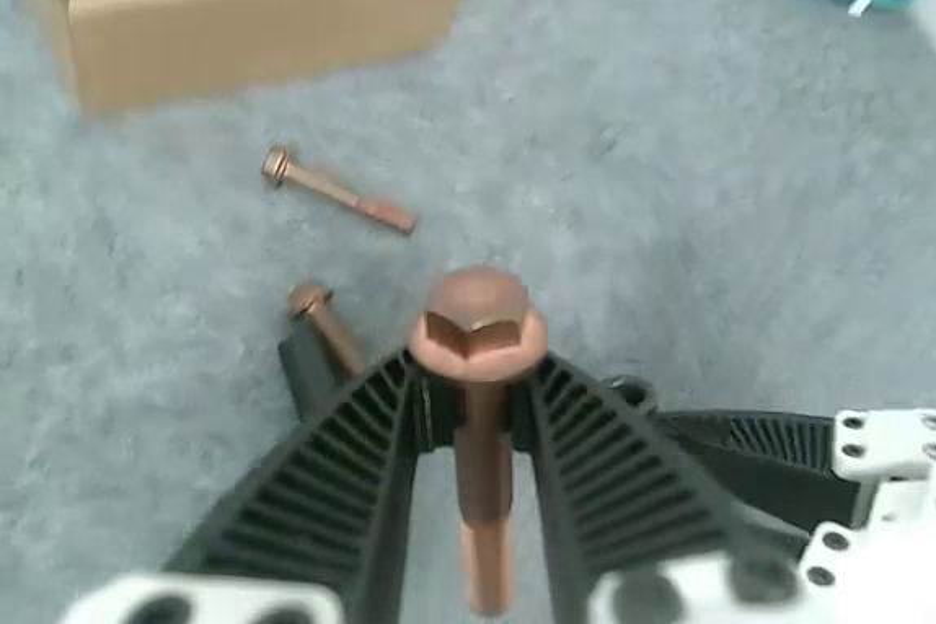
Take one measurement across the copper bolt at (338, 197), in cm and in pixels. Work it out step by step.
Physical span ≈ 7.3 cm
Opposite edges: (267, 159), (408, 234)
Apparent span = √((408 - 267)² + (234 - 159)²) = 160 px
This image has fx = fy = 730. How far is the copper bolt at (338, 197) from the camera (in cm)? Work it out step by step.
Depth = focal length · physical span / apparent span = 730 · 7.3 / 160 = 33.3 cm
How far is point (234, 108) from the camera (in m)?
0.355
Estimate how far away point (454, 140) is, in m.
0.398
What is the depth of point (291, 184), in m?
0.347
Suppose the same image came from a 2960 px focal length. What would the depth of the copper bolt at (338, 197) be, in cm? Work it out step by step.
Depth = focal length · physical span / apparent span = 2960 · 7.3 / 160 = 135.1 cm
